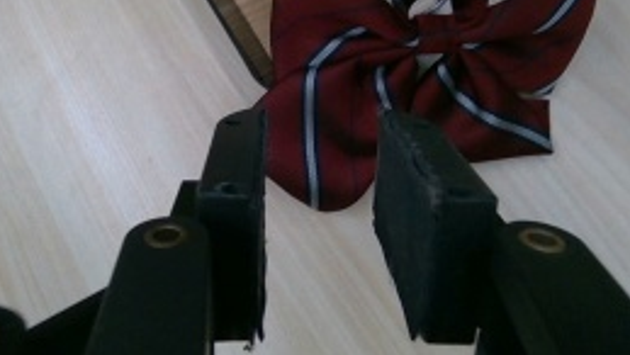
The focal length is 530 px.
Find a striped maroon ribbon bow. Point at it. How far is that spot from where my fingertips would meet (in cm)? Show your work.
Where the fingertips would meet: at (311, 142), depth ≈ 11.2 cm
Striped maroon ribbon bow: at (351, 47), depth ≈ 21.3 cm
Ahead = object depth − fingertip depth = 21.3 − 11.2 = 10.1 cm
Right of the fingertips ≈ 2.4 cm
Down from the fingertips ≈ -3.2 cm
Distance = √(ahead² + right² + down²) = √(10.1² + 2.4² + (-3.2)²) = 10.9 cm
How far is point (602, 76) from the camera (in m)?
0.238
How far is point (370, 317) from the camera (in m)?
0.237
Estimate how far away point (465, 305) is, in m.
0.075
